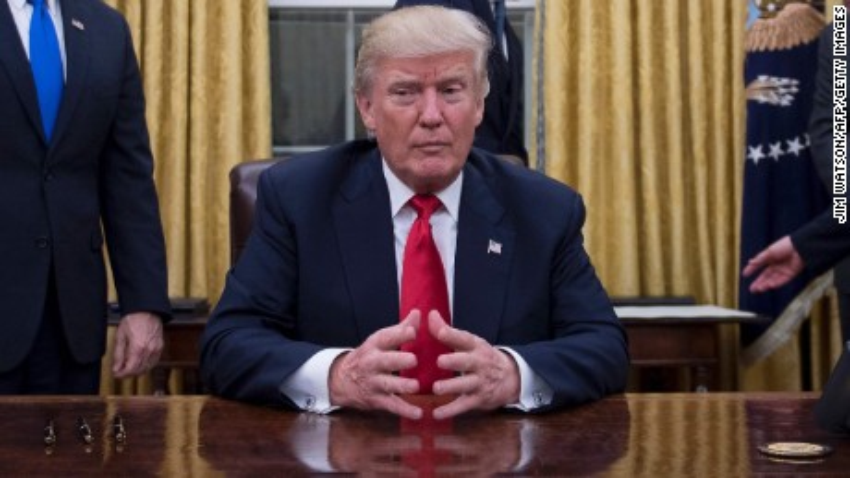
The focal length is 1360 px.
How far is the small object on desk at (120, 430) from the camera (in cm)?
184.2
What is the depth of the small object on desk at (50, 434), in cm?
181.7
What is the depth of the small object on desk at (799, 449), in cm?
171.2
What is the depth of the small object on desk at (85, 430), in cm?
183.5
